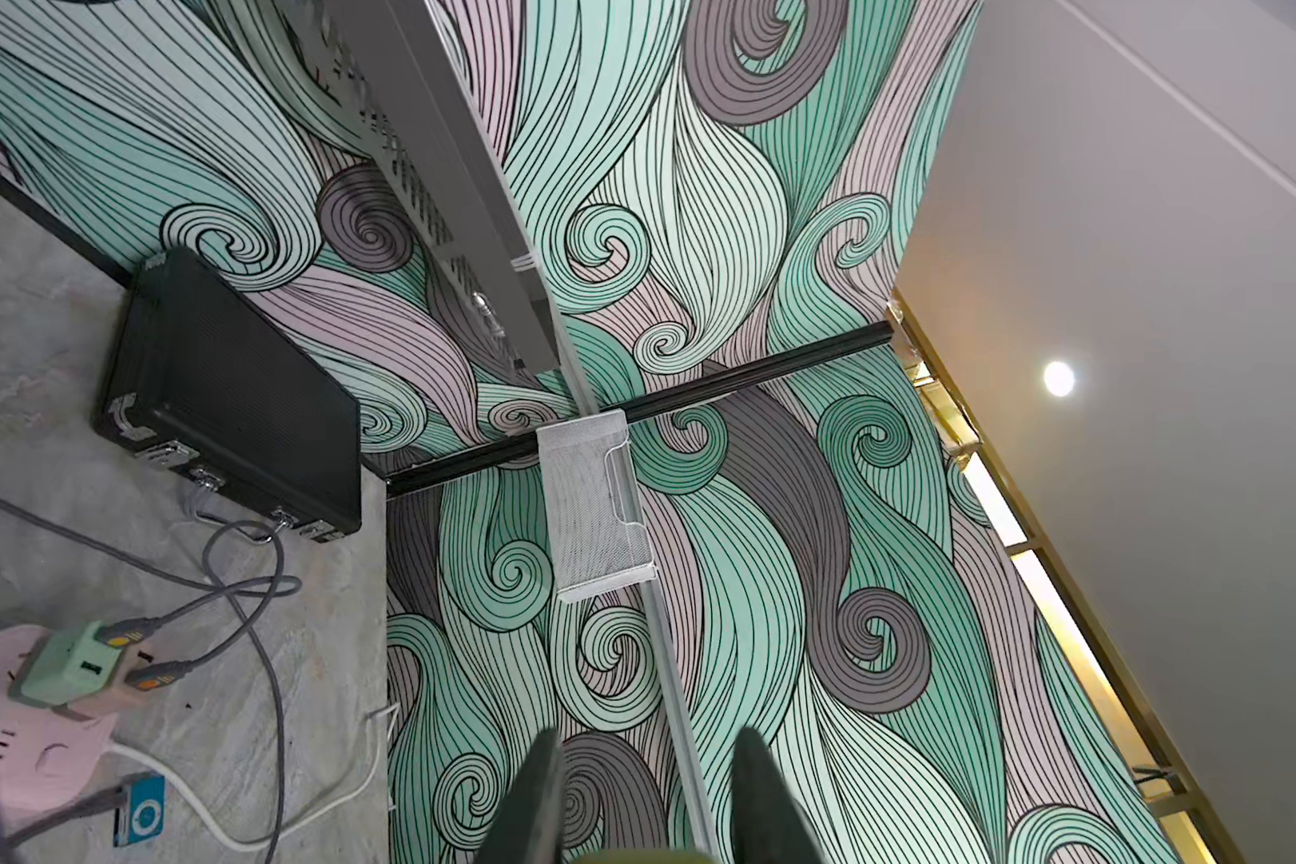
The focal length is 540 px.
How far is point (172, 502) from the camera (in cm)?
52.7
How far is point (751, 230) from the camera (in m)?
0.737
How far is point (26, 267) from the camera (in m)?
0.453
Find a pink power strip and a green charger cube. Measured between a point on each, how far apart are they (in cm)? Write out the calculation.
Pink power strip: at (48, 750), depth ≈ 35.3 cm
Green charger cube: at (69, 670), depth ≈ 34.2 cm
Gap in the image plane ≈ 6.0 cm
Depth gap = 35.3 − 34.2 = 1.1 cm
Straight-line distance = √(gap in the image plane² + depth gap²) = √(6.0² + 1.1²) = 6.1 cm
